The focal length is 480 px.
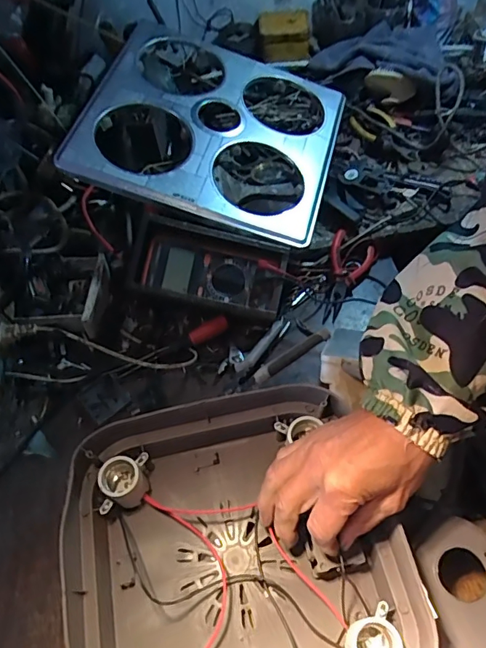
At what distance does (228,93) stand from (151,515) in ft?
2.140

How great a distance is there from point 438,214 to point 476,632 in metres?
0.592

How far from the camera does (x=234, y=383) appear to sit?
580 millimetres

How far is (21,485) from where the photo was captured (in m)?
0.544

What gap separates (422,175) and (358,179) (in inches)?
4.61

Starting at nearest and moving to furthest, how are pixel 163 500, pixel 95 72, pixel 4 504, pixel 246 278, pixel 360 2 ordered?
pixel 163 500
pixel 4 504
pixel 246 278
pixel 95 72
pixel 360 2

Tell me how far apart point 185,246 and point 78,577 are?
42.3 centimetres

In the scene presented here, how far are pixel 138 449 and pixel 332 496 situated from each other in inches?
7.81

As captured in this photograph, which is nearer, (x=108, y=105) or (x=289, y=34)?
(x=108, y=105)

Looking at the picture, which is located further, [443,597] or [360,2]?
[360,2]

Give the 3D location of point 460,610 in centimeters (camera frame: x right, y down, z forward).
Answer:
(18.1, 23.8, 37.3)

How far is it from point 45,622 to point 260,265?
0.479 metres

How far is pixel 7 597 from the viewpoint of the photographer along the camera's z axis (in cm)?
46.5

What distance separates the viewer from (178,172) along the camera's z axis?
68.0 cm

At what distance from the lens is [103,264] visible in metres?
0.723

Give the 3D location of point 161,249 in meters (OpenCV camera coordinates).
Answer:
(-0.108, -0.096, 0.648)

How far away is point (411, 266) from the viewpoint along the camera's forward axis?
0.399 meters

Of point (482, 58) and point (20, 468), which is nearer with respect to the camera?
point (20, 468)

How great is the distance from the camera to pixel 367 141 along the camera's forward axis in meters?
0.874

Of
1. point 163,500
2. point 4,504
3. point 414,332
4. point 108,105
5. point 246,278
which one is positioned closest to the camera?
point 414,332

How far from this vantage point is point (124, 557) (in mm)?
405

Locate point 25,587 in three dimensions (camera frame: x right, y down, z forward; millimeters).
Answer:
(-227, 275, 470)

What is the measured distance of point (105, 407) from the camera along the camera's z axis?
0.594 m
